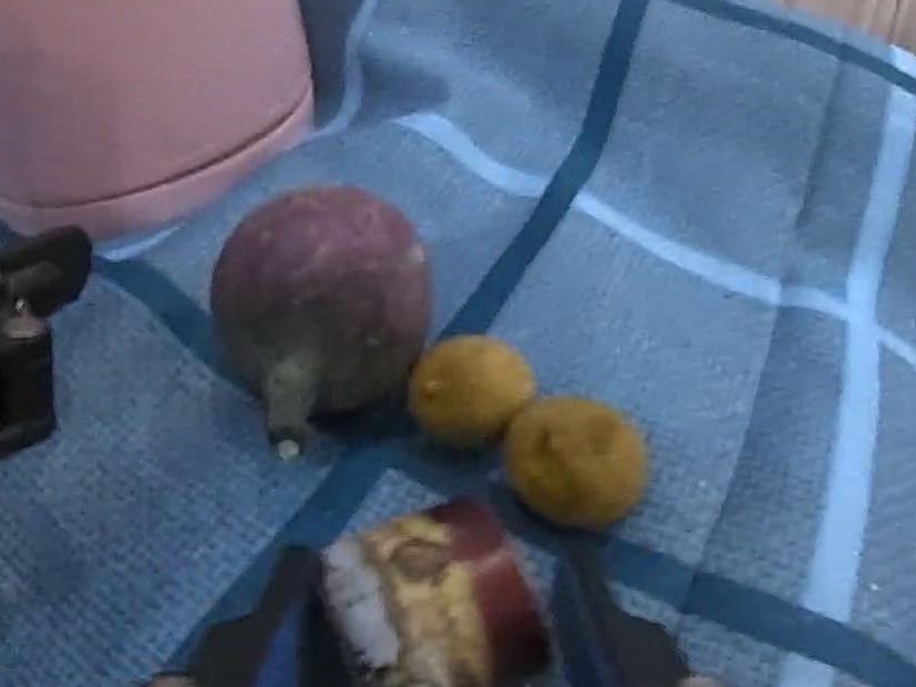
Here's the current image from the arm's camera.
Judging by the image, how wide do you think the round fruit near (467, 383) is? (in m)

0.023 m

The cloth near (874, 314) from the round fruit near (467, 383), distance? (in m)

0.139 m

Depth to the cloth near (874, 314), please. (in m)

0.180 m

Say the depth of the round fruit near (467, 383). (in m)

0.142 m

